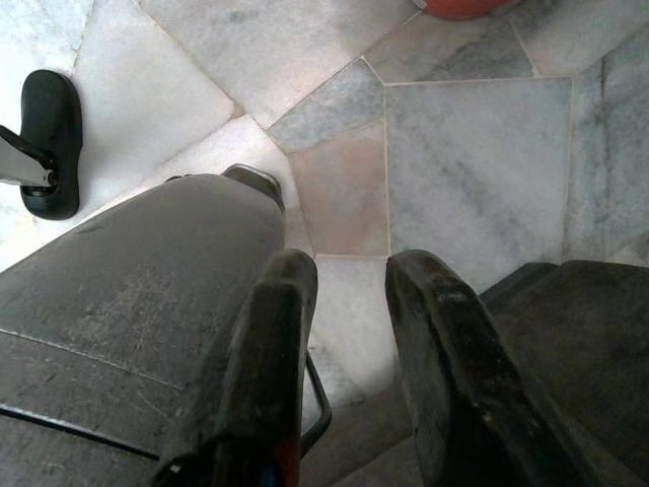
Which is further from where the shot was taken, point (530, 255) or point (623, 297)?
point (530, 255)

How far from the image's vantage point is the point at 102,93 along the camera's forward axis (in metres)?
0.551

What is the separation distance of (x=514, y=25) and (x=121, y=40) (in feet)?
1.775

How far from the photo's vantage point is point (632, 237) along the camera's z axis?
681 millimetres

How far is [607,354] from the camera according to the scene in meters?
0.411

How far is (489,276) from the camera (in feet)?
2.174

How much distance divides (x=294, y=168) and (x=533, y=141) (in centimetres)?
36.4

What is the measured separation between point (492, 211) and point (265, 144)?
0.361 metres

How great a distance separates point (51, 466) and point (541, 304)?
55.6cm

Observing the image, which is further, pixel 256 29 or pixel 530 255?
pixel 530 255

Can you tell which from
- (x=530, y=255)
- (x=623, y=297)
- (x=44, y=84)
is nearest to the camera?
(x=623, y=297)

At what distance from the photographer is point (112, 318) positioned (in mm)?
99

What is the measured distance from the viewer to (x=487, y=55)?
586 mm

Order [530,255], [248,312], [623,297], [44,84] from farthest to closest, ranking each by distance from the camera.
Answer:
1. [530,255]
2. [44,84]
3. [623,297]
4. [248,312]

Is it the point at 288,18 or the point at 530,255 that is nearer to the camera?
the point at 288,18

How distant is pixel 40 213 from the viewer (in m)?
0.558

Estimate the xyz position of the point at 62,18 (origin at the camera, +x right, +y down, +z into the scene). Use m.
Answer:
(-0.342, -0.283, 0.526)

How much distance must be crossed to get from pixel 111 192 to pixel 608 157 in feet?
2.478

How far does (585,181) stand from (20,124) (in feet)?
2.727

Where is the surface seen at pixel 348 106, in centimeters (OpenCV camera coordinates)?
(3.0, -18.8, 58.4)

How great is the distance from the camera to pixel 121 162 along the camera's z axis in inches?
22.57

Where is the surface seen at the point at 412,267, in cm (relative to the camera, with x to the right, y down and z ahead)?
(1.8, 0.6, 8.8)

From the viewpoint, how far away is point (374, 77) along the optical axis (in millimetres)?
578
